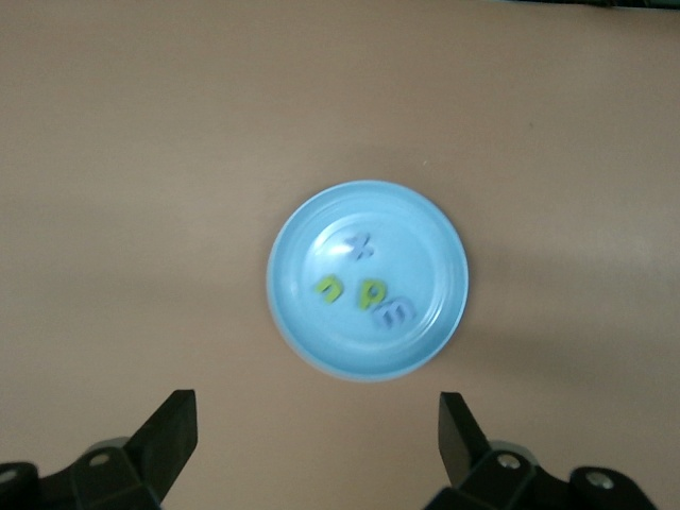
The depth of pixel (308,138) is 0.435m.
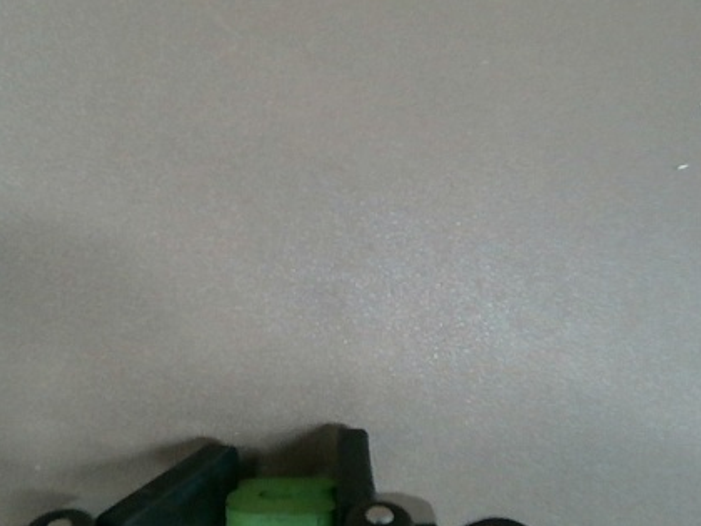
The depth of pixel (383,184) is 0.160m.
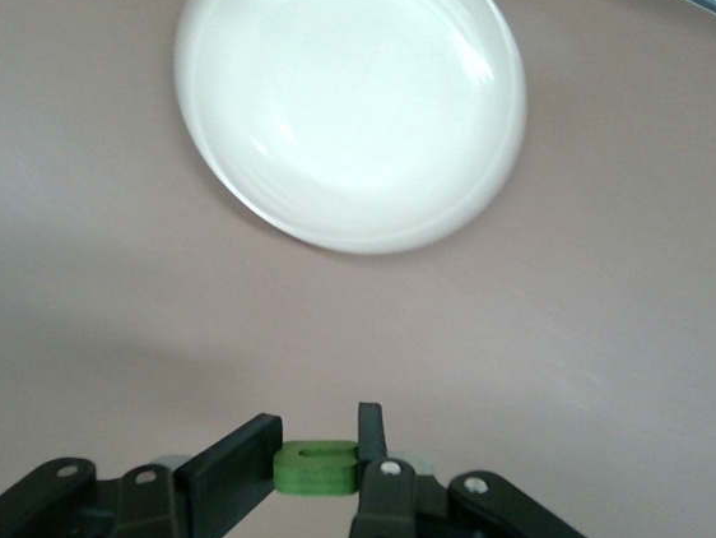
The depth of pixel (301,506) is 0.284m.
